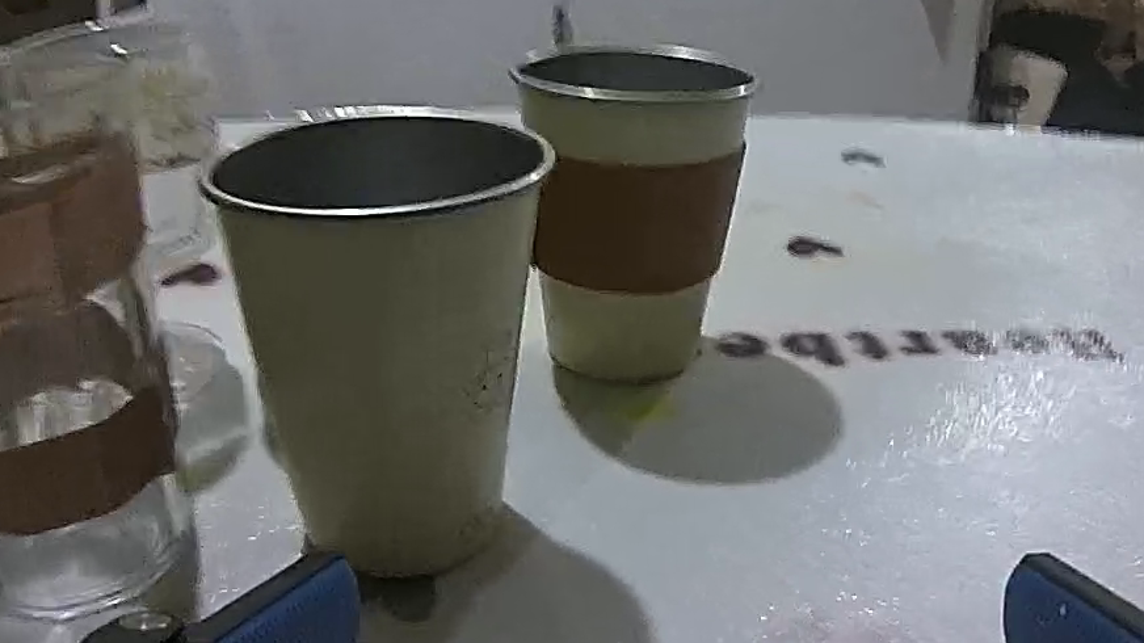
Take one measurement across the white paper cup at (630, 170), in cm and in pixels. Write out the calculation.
Physical size ≈ 12.0 cm
Edge pixels: (624, 381), (635, 48)
Size in pixels = √((635 − 624)² + (381 − 48)²) = 333 px
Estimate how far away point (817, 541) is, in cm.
26.4
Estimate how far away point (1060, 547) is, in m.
0.263
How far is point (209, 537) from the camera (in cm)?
24.1
